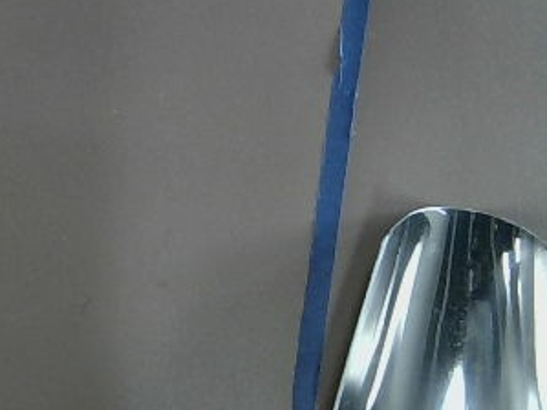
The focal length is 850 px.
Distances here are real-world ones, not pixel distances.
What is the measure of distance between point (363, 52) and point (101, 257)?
132 millimetres

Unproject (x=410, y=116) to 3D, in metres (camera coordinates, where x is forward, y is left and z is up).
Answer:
(0.344, -0.053, 0.035)

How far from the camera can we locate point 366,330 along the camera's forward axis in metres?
0.337

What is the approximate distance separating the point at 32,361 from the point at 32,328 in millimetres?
14

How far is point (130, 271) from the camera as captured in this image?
339 mm

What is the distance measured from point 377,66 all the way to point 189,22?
7.6 centimetres

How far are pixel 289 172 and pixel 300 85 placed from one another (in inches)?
1.38

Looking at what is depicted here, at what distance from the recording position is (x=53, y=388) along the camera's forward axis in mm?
340

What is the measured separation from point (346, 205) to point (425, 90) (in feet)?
0.179

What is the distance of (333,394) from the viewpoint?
0.351 m

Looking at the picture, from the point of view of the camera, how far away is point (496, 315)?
33.8 centimetres

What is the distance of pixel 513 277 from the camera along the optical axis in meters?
0.340

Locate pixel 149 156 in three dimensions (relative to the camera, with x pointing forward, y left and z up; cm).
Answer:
(33.6, 5.0, 1.9)

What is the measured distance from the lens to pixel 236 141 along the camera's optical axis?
33.8 centimetres

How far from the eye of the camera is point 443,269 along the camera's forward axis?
338mm

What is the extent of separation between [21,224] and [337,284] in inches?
5.12

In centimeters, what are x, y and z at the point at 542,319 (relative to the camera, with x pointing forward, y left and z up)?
(34.1, -10.2, -4.4)

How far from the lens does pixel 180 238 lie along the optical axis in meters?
0.340
